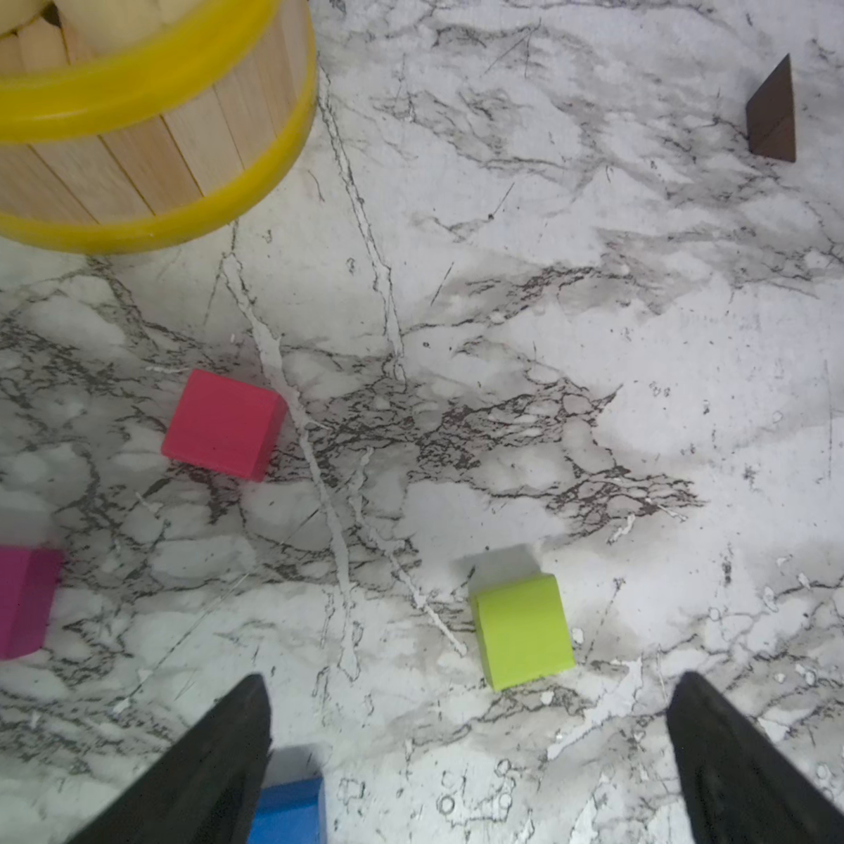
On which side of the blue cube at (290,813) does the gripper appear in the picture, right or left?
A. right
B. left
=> A.
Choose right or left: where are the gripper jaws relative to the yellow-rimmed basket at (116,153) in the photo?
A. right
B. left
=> A.
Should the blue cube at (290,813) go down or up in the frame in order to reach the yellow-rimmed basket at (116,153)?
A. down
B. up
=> B.
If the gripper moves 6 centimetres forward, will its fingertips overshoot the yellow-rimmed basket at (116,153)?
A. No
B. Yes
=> A.
